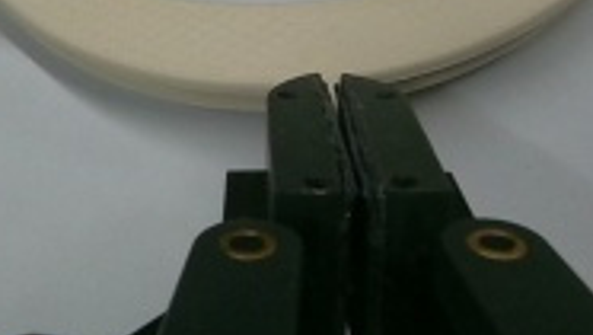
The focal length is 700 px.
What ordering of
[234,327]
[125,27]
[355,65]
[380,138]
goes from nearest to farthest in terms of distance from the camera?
[234,327] < [380,138] < [355,65] < [125,27]

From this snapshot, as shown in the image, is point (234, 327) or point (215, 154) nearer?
point (234, 327)

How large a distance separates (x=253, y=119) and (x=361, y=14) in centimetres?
2.4

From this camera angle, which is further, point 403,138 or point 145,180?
point 145,180

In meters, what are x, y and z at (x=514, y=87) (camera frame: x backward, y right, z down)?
(-0.124, 0.039, -0.014)

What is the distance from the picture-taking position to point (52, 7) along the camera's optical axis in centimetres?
13.1

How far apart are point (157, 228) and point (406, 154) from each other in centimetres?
5.7

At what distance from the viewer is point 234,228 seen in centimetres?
7.0

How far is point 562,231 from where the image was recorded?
4.45 inches

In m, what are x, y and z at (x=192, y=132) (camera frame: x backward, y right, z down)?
(-0.124, -0.019, -0.006)

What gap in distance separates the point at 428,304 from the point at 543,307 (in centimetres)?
1.7

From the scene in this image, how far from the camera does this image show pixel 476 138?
12.1 centimetres

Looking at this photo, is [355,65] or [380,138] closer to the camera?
[380,138]

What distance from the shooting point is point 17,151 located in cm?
12.9

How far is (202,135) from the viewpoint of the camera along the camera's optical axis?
0.12 meters

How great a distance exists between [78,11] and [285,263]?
8.5 centimetres

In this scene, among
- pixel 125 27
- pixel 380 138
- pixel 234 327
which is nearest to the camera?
pixel 234 327

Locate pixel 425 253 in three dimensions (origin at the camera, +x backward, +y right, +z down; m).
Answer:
(-0.074, 0.013, 0.009)

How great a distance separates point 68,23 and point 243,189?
6.5 cm

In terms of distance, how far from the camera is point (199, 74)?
0.11 m

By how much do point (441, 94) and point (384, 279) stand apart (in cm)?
4.9

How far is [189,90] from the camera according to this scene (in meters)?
0.11

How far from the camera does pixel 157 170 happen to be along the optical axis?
124 mm
